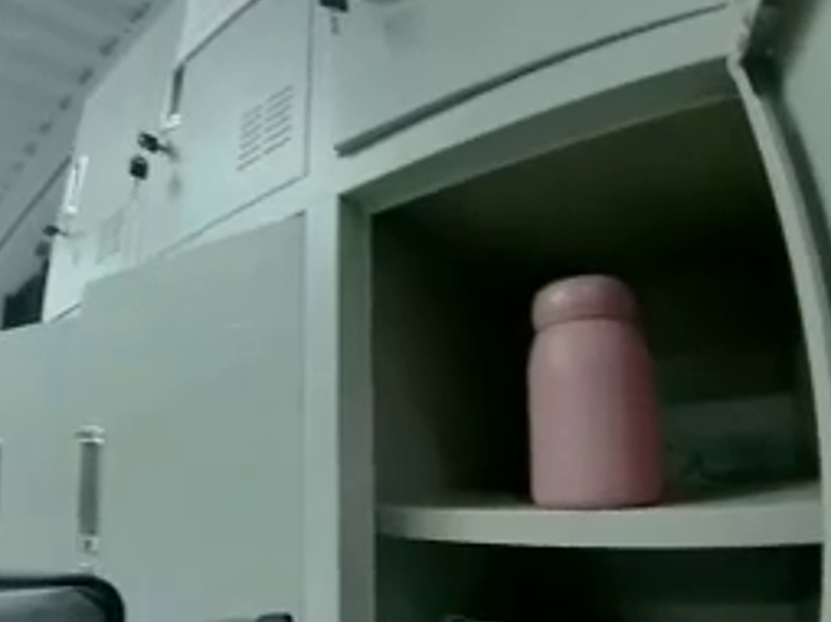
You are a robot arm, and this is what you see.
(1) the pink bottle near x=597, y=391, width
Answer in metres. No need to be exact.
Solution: 0.07 metres
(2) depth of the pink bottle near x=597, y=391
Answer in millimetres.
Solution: 261 millimetres
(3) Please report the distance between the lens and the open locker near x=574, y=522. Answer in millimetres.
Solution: 253 millimetres
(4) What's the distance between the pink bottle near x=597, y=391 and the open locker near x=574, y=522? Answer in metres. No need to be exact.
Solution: 0.07 metres
